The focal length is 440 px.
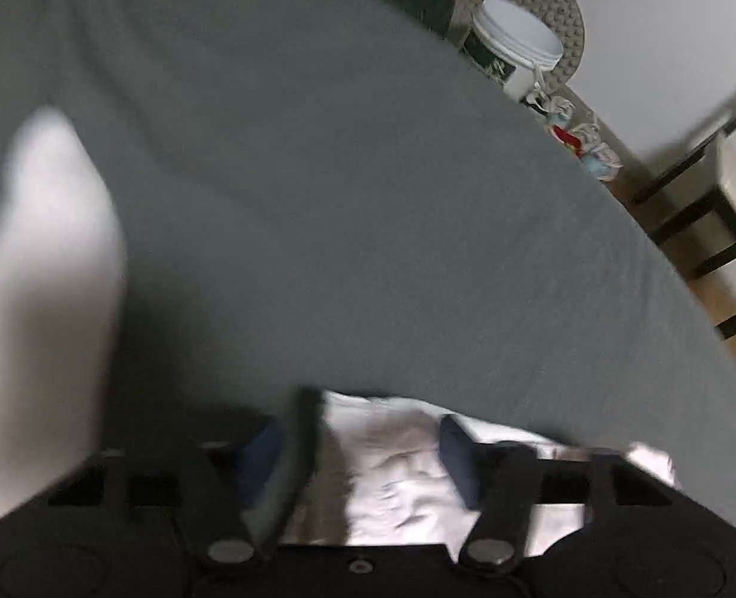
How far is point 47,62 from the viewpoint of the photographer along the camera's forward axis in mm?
222

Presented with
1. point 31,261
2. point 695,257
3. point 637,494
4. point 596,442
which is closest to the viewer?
point 637,494

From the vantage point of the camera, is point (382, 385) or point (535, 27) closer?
point (382, 385)

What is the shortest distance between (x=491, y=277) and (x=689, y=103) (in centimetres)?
129.1

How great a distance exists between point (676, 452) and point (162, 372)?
34.8 cm

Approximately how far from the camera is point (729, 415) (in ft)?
1.00

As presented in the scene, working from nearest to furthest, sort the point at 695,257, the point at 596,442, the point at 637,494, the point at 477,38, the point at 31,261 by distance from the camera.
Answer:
the point at 637,494, the point at 31,261, the point at 596,442, the point at 477,38, the point at 695,257

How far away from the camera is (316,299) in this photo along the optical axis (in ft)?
0.73

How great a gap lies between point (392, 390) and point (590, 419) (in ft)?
0.44

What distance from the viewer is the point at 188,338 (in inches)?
7.67

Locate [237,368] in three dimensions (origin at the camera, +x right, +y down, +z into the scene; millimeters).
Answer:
(-60, 32, 197)

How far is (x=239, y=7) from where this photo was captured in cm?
29.5

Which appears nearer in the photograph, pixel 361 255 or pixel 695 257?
pixel 361 255

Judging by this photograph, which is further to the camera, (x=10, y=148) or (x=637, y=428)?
(x=637, y=428)

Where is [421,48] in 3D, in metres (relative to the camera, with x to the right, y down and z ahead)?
(0.046, -0.215, 0.339)

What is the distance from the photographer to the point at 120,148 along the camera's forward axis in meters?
0.22

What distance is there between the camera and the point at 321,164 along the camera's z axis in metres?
0.26

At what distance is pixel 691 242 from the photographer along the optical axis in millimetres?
1274

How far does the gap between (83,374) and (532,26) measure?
1.26 m

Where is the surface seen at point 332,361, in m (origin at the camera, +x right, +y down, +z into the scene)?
(-0.017, 0.030, 0.213)

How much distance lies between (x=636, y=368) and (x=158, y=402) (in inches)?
12.00

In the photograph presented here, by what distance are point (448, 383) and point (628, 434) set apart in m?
0.14

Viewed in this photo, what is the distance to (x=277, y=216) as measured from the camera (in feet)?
0.77
